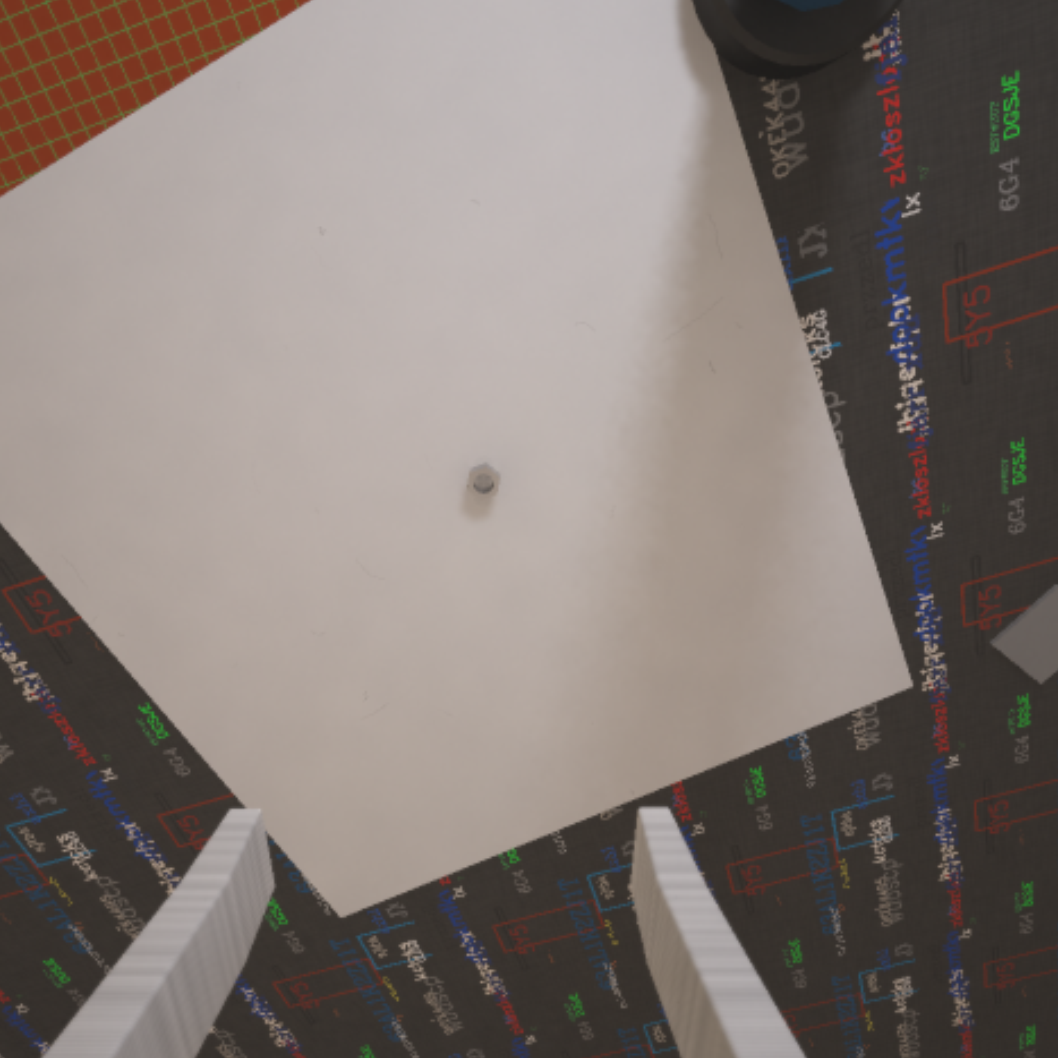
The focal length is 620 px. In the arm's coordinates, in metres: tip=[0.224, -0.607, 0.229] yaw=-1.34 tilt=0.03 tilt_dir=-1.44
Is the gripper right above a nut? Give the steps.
Nut: at (483, 492)
Going straight down, the gripper lands at: (471, 493)
Offset right in the picture: about 0.007 m
Offset up in the picture: about 0.003 m
Picture right, in the arm's axes = (cos(yaw), sin(yaw)) = (cos(-1.34), sin(-1.34)) = (0.229, -0.973)
Picture up, in the arm's axes = (-sin(yaw), cos(yaw)) = (0.973, 0.229)
Move = offset right * picture right + offset up * picture up = 0.007 * (0.229, -0.973) + 0.003 * (0.973, 0.229) = (0.005, -0.006) m
Target = tip + move = (0.224, -0.607) + (0.005, -0.006) = (0.229, -0.613) m
Length of the move = sqrt(0.005^2 + (-0.006)^2) = 0.008 m
Lined up (within 0.02 m)? 0.008 < 0.02, so yes
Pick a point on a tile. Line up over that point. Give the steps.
Tile: at (1047, 635)
Going straight down, the gripper lands at: (471, 493)
Offset right in the picture: about 0.346 m
Offset up in the picture: about -0.094 m
Picture right, in the arm's axes = (cos(yaw), sin(yaw)) = (cos(-1.34), sin(-1.34)) = (0.229, -0.973)
Picture up, in the arm's axes = (-sin(yaw), cos(yaw)) = (0.973, 0.229)
Move = offset right * picture right + offset up * picture up = 0.346 * (0.229, -0.973) + (-0.094) * (0.973, 0.229) = (-0.012, -0.358) m
Target = tip + move = (0.224, -0.607) + (-0.012, -0.358) = (0.212, -0.965) m
Length of the move = sqrt((-0.012)^2 + (-0.358)^2) = 0.358 m
Lined up already (within 0.02 m)? 0.358 >= 0.02, so no
